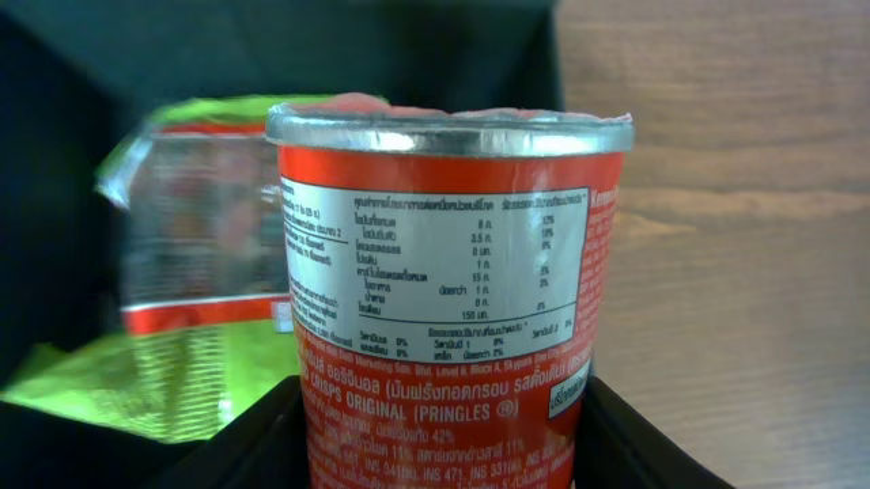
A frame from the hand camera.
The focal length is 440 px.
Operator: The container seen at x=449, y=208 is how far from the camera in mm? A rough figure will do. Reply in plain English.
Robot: The distance from the camera to the container seen at x=449, y=208 is 59mm.
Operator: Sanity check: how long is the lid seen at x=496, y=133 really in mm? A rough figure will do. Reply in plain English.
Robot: Judging from the image, the lid seen at x=496, y=133 is about 57mm long.
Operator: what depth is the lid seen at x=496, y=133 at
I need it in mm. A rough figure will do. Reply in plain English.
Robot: Along the camera's viewing axis, the lid seen at x=496, y=133 is 58mm out.
